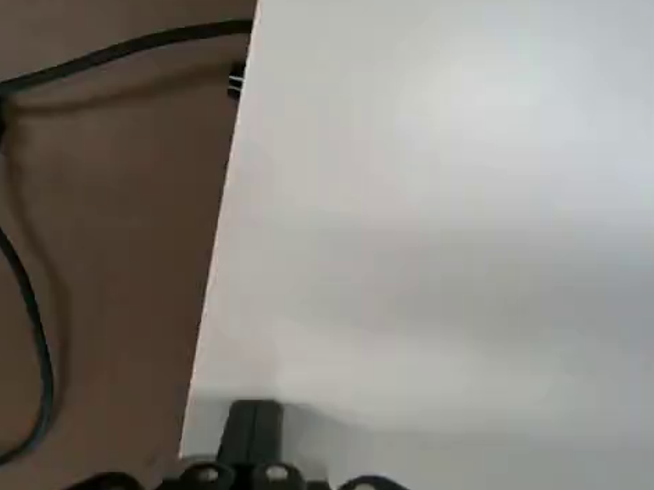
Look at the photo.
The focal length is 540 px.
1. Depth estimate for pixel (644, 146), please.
~148 mm
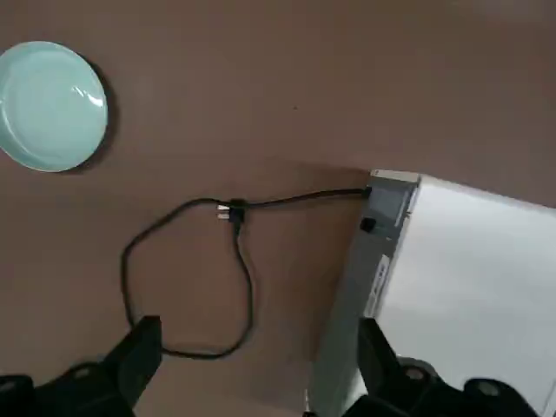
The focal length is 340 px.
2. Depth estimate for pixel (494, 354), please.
~324 mm
